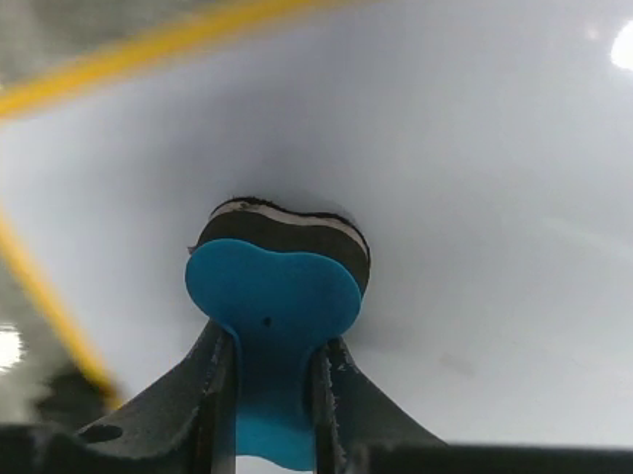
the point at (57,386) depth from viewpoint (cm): 19.7
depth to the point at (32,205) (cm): 17.4
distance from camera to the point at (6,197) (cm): 17.3
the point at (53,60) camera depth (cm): 16.9
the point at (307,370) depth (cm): 12.4
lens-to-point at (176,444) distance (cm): 6.7
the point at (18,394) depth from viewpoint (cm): 19.3
